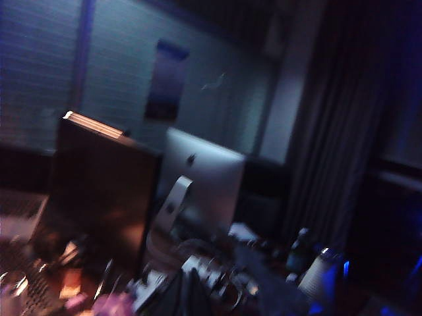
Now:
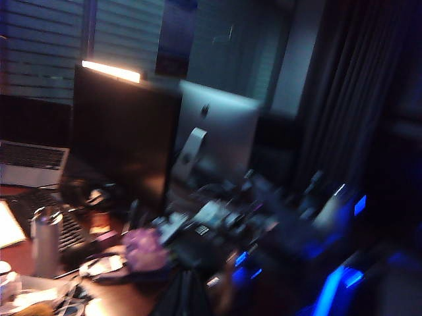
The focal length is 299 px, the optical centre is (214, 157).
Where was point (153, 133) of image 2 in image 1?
[132, 191]
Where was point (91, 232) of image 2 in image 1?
[61, 293]
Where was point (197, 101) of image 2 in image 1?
[184, 149]
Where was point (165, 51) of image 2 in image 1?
[155, 97]
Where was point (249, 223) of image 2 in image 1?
[230, 284]
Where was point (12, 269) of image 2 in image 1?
out of view
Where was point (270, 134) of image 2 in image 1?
[257, 180]
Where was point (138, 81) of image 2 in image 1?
[118, 137]
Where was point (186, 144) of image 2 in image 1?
[171, 193]
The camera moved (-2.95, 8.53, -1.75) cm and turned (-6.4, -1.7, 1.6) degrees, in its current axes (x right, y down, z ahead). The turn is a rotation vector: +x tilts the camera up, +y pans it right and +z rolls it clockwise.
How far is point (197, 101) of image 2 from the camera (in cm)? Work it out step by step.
In image 1: (184, 149)
Lens distortion: small
Without the rotation = (184, 149) rotated by (6.4, 1.7, -1.6) degrees = (192, 116)
Parallax in y = 116 - 101 = 15 px
Pixels from centre = 116 - 157 = -41 px
Depth = (focal length * move down - pixels from centre * move ahead) / parallax = (299 * 8.53 - (-41) * (-1.75)) / 15 = (2550.47 - 71.75) / 15 = 2478.72 / 15 = 165.2 cm
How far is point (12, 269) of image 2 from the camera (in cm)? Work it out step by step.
In image 1: out of view, so can't triangulate
Estimated depth: about 84.2 cm
